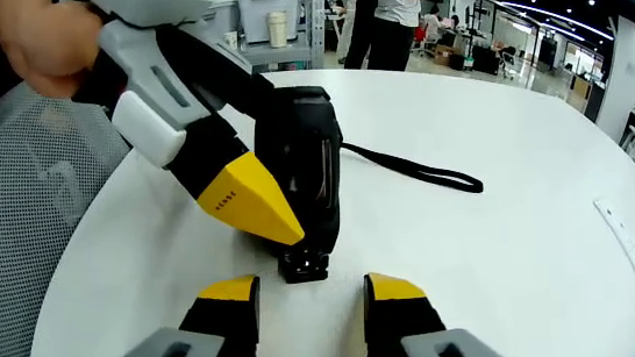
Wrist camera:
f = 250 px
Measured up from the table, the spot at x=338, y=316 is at 0.0 inches.
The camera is 5.3 inches above the table.
